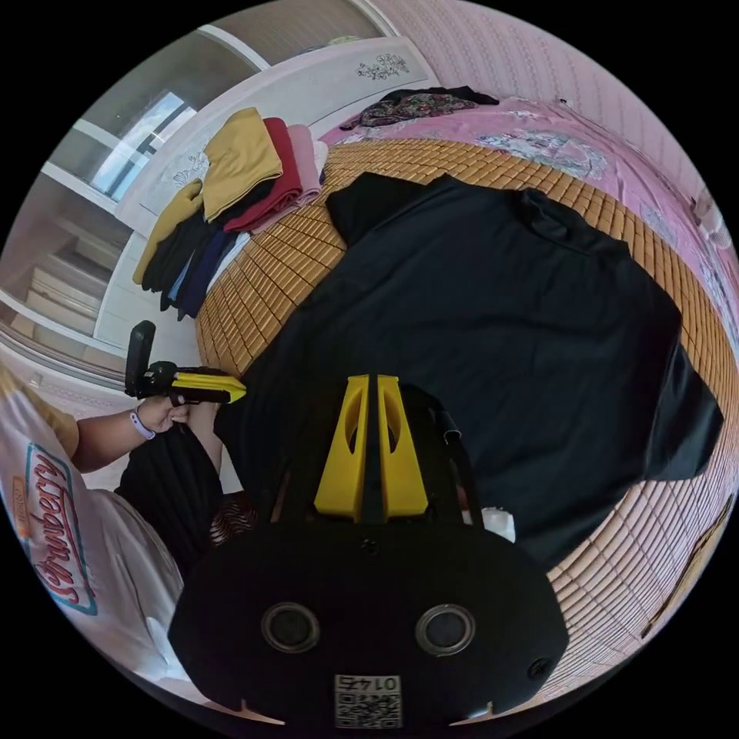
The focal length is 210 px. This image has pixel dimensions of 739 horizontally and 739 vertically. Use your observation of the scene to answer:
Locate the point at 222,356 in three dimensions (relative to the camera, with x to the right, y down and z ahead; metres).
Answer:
(-0.322, -0.044, 0.397)

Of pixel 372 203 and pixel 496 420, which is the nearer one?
pixel 496 420

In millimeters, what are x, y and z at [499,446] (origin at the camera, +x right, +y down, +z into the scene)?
(127, 68, 184)

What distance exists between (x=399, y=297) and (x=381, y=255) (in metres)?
0.086

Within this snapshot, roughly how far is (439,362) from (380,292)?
0.411ft

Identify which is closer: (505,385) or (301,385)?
(505,385)

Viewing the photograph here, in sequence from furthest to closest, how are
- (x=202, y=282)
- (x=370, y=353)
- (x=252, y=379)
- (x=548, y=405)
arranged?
(x=202, y=282)
(x=252, y=379)
(x=370, y=353)
(x=548, y=405)

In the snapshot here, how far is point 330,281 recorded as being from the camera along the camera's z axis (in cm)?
31.5

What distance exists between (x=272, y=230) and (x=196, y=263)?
26.2 centimetres

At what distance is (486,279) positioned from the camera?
8.86 inches

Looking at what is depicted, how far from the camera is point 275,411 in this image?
0.298 metres

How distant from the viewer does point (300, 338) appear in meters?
0.307

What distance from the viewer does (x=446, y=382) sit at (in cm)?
22.0

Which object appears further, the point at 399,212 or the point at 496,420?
the point at 399,212

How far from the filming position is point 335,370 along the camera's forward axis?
0.892ft

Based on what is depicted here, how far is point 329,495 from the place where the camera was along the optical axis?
61 mm

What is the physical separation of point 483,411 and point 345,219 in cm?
38.7

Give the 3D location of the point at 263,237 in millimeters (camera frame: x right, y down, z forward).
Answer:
(-298, -385, 476)

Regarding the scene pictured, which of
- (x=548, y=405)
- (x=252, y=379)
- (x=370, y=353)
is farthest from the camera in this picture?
(x=252, y=379)

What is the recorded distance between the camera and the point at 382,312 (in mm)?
267

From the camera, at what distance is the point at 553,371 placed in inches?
6.94

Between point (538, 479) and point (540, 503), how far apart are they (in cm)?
2.6

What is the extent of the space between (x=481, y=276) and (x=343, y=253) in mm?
222
